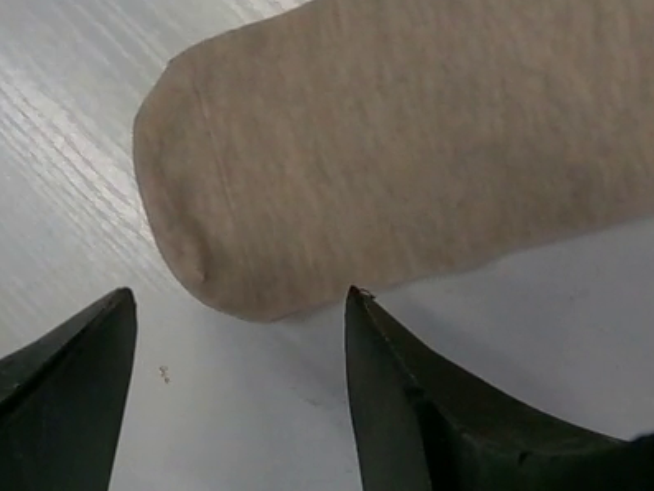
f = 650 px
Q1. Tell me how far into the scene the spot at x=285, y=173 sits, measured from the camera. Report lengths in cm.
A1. 17.5cm

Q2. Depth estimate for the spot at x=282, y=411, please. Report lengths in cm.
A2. 19.8cm

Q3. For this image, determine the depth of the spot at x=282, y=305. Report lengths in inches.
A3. 7.0in

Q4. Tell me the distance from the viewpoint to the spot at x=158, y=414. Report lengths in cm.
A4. 20.1cm

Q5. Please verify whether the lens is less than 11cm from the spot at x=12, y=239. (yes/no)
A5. no

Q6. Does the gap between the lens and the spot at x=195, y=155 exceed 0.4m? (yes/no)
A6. no

